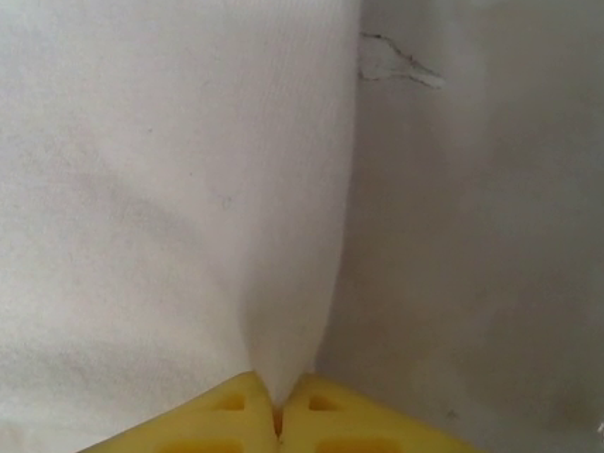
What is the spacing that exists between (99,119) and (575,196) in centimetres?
8.2

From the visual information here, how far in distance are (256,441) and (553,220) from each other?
0.054 m

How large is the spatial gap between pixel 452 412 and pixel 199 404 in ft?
0.145

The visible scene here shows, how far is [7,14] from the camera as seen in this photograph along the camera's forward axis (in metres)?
0.101

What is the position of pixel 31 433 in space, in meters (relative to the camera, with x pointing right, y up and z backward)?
(-0.061, -0.046, -0.123)

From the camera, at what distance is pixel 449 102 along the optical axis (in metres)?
0.086

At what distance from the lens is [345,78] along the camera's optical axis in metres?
0.089

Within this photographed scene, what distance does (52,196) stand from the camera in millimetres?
106

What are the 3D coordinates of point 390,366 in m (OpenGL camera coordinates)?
(0.015, -0.024, -0.098)

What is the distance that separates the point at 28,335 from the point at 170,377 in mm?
32

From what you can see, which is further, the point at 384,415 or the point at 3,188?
the point at 3,188

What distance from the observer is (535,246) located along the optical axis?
3.46 inches

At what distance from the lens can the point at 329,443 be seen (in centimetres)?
7.2

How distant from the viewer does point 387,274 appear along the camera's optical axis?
0.311 feet

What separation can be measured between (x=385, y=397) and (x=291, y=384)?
0.021m

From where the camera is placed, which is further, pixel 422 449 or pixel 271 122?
pixel 271 122

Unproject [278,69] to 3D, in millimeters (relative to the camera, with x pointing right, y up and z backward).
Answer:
(-4, 26, -91)

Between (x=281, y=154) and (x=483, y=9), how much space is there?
3.8 cm

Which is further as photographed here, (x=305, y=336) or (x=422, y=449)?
(x=305, y=336)

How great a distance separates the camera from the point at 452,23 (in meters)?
0.084

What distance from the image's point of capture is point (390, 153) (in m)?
0.090
